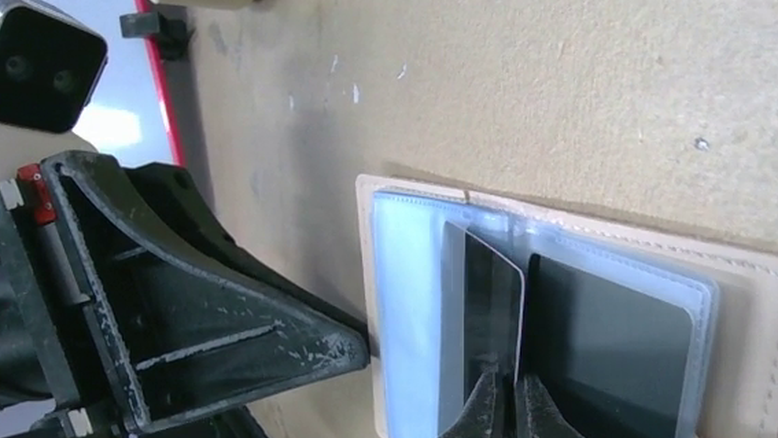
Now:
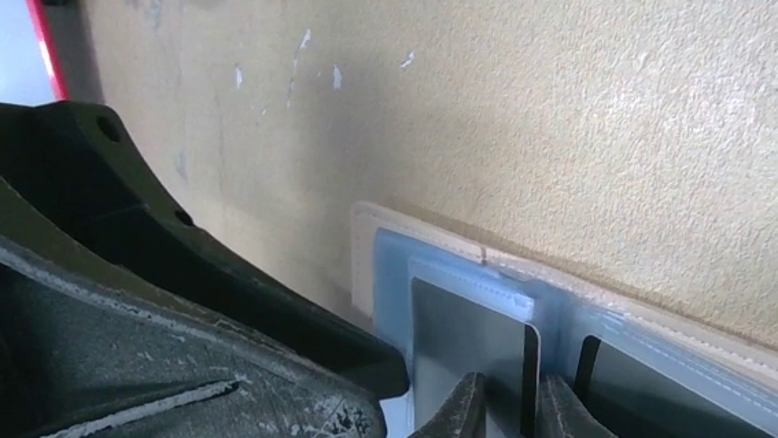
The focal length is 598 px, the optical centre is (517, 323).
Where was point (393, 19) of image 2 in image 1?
[391, 39]
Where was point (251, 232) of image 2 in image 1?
[302, 237]
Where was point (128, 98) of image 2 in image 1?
[220, 130]
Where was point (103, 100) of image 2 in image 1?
[203, 136]
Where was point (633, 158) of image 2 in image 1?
[558, 136]
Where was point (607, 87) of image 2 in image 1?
[537, 75]
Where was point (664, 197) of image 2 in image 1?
[583, 167]
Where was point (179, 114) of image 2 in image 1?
[252, 140]
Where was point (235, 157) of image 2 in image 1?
[290, 172]
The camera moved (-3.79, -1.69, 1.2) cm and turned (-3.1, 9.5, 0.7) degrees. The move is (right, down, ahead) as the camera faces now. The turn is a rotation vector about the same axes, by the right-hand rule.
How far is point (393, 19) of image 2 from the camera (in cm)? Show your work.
Match in image 1: (391, 39)
Lens distortion: small
Without the rotation = (391, 39) rotated by (3.1, -9.5, -0.7) degrees = (273, -16)
Shift in x = 273 − 393 = -120 px
Pixels from centre = 273 − 517 = -244 px
Depth = (focal length × move right − pixels from centre × move ahead) ÷ shift = (598 × (-3.79) − (-244) × 1.2) ÷ (-120) = (-2266.42 − (-292.8)) ÷ (-120) = -1973.62 ÷ (-120) = 16.4 cm
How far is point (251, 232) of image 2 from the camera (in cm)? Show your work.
Match in image 1: (302, 237)
Lens distortion: small
Without the rotation = (302, 237) rotated by (3.1, -9.5, -0.7) degrees = (178, 199)
Shift in x = 178 − 251 = -73 px
Pixels from centre = 178 − 517 = -339 px
Depth = (focal length × move right − pixels from centre × move ahead) ÷ shift = (598 × (-3.79) − (-339) × 1.2) ÷ (-73) = (-2266.42 − (-406.8)) ÷ (-73) = -1859.62 ÷ (-73) = 25.5 cm
